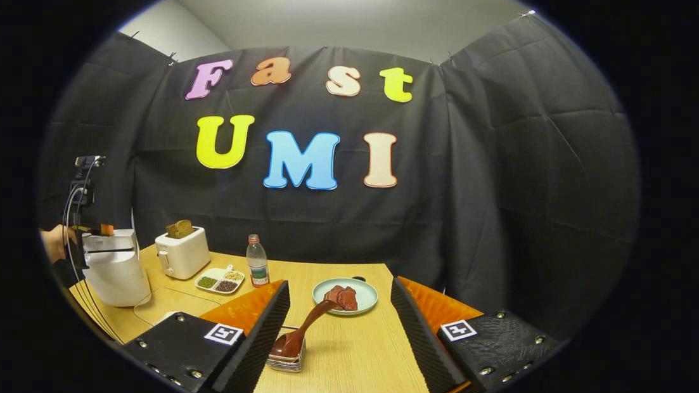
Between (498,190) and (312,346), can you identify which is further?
(498,190)

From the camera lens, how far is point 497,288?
578 mm

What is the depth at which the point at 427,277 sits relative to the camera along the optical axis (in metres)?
0.918

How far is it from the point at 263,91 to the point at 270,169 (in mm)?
504

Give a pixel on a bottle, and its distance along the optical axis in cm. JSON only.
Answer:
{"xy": [257, 261], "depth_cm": 52.1}

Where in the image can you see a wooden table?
(362, 357)

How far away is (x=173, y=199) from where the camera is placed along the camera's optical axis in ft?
2.716

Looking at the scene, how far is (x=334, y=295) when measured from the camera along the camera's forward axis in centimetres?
54.7

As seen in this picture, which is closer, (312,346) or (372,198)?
(312,346)

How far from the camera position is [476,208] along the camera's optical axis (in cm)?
78.5

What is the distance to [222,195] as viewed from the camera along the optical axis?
0.897m

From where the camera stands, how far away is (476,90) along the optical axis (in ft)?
2.645

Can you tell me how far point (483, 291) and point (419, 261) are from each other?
1.301ft

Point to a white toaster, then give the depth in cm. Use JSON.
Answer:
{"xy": [182, 253], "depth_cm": 48.5}

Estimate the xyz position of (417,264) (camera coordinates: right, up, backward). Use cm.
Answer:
(35.4, -39.1, -96.0)

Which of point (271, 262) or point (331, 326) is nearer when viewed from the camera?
point (331, 326)

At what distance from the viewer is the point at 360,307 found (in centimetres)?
49.8

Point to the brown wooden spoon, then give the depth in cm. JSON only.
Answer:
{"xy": [317, 312], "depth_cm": 31.0}

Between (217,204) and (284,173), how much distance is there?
0.406 meters

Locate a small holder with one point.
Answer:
(286, 362)

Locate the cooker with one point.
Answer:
(115, 275)

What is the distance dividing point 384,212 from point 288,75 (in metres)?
0.994

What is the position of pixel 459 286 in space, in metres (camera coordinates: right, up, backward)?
(0.492, -0.450, -0.730)
